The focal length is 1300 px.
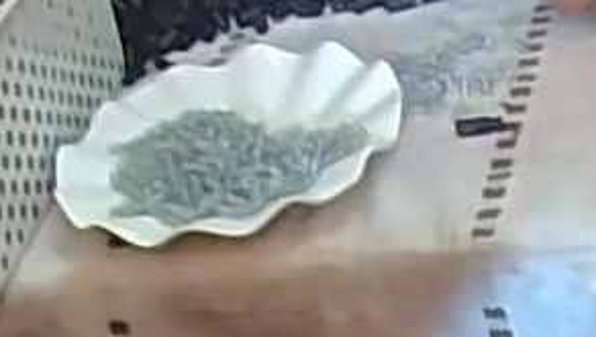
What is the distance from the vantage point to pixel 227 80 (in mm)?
763

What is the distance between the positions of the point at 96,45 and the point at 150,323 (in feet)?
0.705

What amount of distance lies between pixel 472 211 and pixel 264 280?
0.349ft

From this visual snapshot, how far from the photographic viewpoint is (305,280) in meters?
0.624

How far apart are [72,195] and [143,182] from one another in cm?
3.8

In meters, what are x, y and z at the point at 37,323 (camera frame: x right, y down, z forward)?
(-0.132, 0.079, 0.673)

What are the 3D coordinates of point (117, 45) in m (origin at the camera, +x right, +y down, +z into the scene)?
(-0.113, -0.077, 0.832)

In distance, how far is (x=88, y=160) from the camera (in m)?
0.718

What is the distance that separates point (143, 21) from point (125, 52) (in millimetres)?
29

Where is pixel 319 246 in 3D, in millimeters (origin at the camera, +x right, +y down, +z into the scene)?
(10, 37, 617)

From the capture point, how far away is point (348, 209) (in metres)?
0.614

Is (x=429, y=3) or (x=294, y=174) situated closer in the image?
(x=294, y=174)

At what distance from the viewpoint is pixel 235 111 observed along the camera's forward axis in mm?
735

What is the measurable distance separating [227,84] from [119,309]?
168 mm

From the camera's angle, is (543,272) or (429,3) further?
(429,3)

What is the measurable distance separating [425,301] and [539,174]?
83mm

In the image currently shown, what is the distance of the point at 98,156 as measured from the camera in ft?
2.371

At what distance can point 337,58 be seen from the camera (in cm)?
73.9

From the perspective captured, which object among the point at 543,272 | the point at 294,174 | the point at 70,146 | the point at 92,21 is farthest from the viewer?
the point at 92,21

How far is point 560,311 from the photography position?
60.0 centimetres

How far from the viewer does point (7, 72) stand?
2.235 ft

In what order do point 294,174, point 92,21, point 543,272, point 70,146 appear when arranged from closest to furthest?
point 543,272 → point 294,174 → point 70,146 → point 92,21

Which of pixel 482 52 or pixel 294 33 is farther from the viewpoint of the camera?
pixel 294 33
